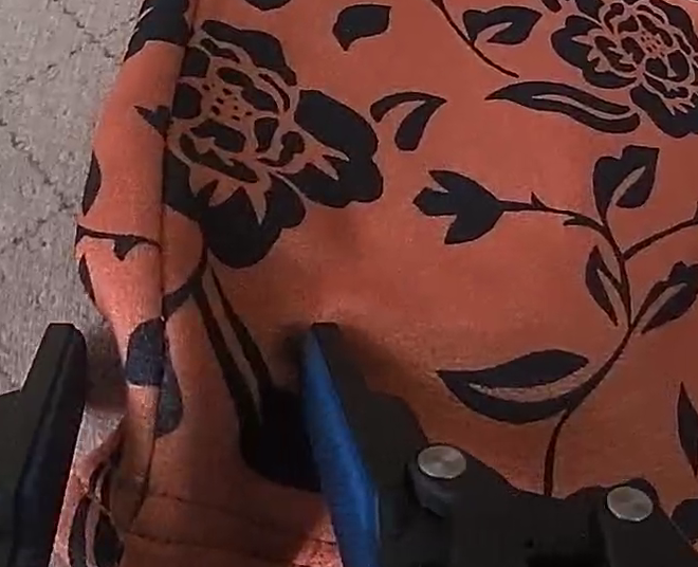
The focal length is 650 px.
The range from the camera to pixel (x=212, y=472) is 0.111 metres.
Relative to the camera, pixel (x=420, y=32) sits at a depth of 0.176 metres.
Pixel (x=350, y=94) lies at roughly 0.160 metres from the camera.
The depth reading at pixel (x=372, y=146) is 0.154 metres.
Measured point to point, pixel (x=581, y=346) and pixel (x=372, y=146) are 0.069 metres apart.
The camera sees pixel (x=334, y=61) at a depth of 0.163 metres.
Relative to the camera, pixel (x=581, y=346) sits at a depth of 0.146 metres.
